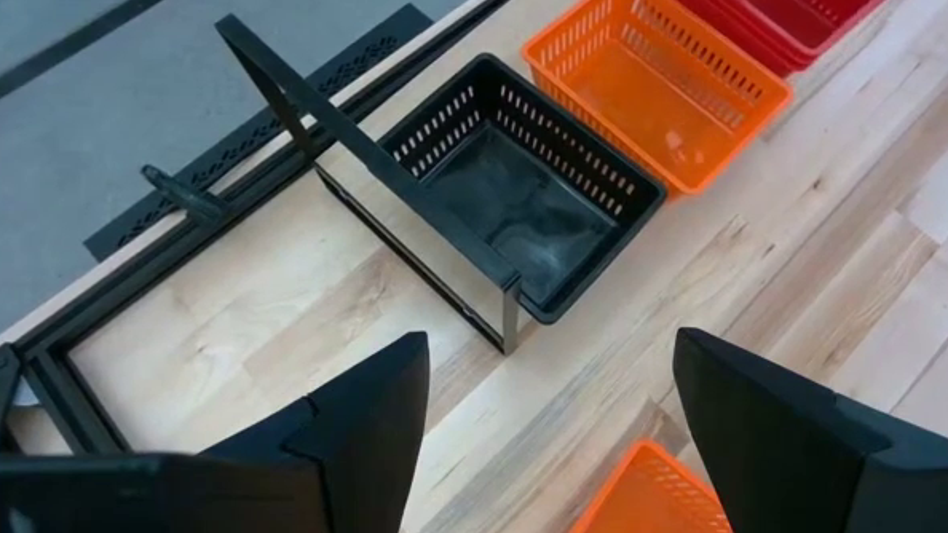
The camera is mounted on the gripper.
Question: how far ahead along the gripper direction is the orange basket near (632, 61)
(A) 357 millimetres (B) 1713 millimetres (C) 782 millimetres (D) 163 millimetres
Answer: (A)

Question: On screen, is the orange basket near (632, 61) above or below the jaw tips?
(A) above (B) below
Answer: (A)

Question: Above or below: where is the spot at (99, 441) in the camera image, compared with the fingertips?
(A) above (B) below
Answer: (B)

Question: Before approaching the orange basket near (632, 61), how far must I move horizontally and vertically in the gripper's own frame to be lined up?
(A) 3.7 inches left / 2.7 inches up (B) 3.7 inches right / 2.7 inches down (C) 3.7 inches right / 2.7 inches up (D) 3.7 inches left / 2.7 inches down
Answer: (C)

